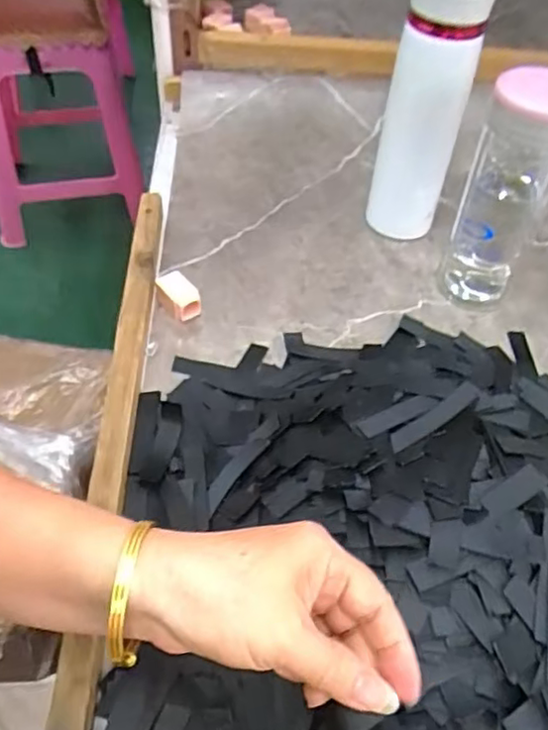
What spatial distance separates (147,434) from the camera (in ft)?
1.504

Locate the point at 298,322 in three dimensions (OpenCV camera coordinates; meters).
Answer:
(0.021, -0.036, 0.536)

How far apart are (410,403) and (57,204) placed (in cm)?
136.8

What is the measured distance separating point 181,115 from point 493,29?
1.578 ft

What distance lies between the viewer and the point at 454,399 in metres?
0.399

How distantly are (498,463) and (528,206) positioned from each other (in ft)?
0.751

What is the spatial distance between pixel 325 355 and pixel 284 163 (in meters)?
0.277

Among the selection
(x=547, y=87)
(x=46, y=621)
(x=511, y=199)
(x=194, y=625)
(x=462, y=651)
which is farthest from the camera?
(x=511, y=199)

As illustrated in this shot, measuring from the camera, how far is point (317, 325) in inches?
21.11

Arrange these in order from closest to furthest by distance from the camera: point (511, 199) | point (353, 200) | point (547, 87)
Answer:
point (547, 87), point (511, 199), point (353, 200)

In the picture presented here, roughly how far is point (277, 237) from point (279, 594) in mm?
419

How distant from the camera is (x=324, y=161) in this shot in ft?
2.289

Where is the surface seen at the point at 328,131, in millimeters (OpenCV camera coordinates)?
(62, -265, 730)

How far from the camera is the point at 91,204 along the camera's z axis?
157.9cm

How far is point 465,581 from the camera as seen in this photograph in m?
0.329

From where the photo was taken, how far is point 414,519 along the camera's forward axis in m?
0.335

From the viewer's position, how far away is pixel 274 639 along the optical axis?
24.9 centimetres

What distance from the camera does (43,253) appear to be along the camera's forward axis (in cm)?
160.5

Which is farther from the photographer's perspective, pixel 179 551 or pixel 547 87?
pixel 547 87

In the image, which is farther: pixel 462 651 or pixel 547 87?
pixel 547 87

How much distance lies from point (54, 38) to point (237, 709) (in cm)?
139.8

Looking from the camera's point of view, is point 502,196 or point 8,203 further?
point 8,203

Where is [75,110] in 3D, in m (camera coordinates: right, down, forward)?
(-0.508, -0.653, 1.676)
